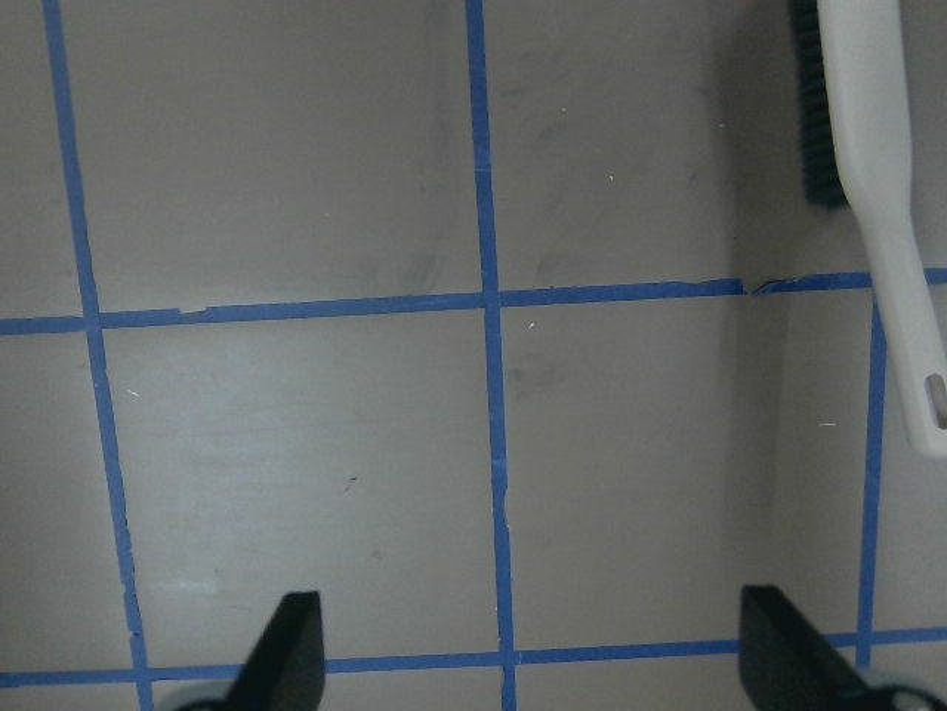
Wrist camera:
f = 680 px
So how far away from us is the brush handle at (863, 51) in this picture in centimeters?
34.5 centimeters

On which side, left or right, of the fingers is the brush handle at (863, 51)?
Right

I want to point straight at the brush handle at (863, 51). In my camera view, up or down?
Up

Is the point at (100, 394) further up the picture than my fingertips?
Yes

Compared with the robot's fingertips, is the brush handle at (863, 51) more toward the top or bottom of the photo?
Top

